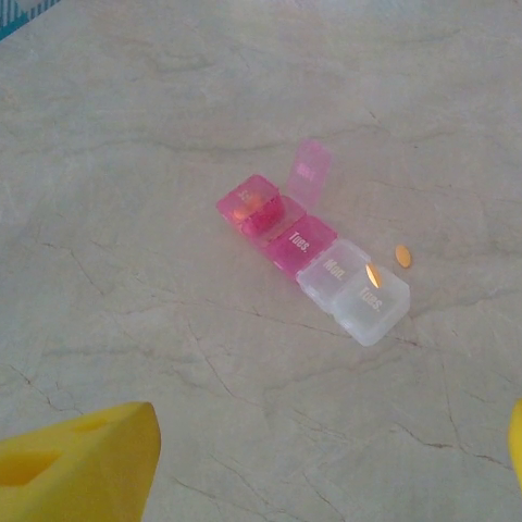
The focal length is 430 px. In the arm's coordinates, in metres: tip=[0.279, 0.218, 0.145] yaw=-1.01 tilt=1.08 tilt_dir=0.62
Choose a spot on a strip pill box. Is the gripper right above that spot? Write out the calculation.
Strip pill box: at (325, 263)
Spot straight below the gripper: (367, 499)
Offset right in the image ≈ -0.015 m
Offset up in the image ≈ 0.121 m
Image right, in the arm's axes = (cos(yaw), sin(yaw)) = (cos(-1.01), sin(-1.01)) = (0.532, -0.847)
Image up, in the arm's axes = (-sin(yaw), cos(yaw)) = (0.847, 0.532)
Move = offset right × image right + offset up × image up = -0.015 × (0.532, -0.847) + 0.121 × (0.847, 0.532) = (0.095, 0.077) m
New position = tip + move = (0.279, 0.218) + (0.095, 0.077) = (0.374, 0.295) m
Length of the move = √(0.095² + 0.077²) = 0.122 m
Lined up (within 0.02 m)? 0.122 ≥ 0.02, so no
